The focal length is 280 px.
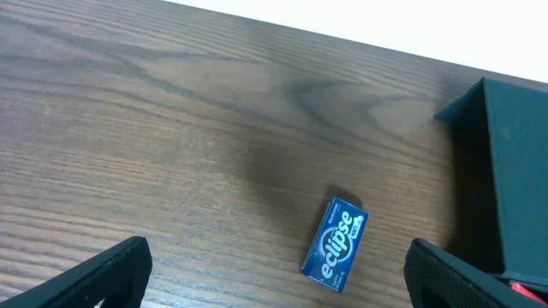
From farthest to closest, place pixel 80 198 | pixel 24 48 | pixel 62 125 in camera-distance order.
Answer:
pixel 24 48 → pixel 62 125 → pixel 80 198

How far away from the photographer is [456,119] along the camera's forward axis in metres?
0.332

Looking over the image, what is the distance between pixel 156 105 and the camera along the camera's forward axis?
302 mm

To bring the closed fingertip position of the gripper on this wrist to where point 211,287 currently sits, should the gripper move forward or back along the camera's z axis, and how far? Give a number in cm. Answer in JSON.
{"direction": "forward", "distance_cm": 15.5}

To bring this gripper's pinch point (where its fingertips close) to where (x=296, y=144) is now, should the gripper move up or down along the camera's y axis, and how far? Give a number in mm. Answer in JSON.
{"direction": "up", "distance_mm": 45}

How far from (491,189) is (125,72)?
44.1cm

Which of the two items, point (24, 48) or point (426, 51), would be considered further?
point (426, 51)

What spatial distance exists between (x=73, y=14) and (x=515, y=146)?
19.31 inches

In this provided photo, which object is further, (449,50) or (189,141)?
(449,50)

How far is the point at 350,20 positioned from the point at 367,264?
0.965ft

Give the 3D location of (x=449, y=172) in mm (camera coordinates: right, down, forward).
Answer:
(201, 21, 320)

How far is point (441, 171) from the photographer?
1.047 feet

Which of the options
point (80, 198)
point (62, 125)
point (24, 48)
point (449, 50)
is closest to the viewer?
point (80, 198)

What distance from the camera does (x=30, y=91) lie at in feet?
0.949

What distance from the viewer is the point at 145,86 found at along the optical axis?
0.308 meters

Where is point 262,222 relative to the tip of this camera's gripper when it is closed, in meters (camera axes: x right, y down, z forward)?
(-0.013, 0.034, 0.180)

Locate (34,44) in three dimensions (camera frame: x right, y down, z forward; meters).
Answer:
(-0.271, -0.123, 0.308)

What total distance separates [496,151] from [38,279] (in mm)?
411

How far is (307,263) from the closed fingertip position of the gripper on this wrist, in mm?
169

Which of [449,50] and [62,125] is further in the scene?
[449,50]

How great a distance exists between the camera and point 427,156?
32.4 centimetres

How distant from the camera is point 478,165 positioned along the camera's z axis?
32.8 centimetres

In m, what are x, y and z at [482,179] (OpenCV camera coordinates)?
(0.241, 0.029, 0.323)

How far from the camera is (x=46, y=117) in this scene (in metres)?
0.282

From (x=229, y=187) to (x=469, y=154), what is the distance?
0.942 feet

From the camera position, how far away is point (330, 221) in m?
0.261

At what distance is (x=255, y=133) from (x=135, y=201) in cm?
13.7
